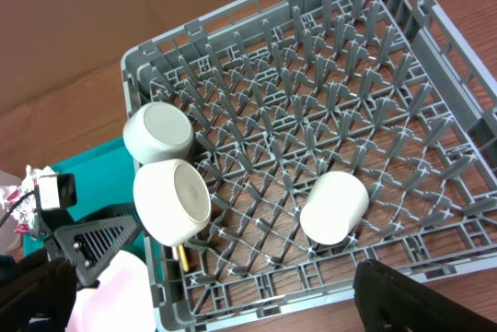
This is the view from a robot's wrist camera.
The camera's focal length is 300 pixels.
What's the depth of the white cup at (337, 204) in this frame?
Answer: 0.346m
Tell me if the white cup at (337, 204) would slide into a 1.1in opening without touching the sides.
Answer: nope
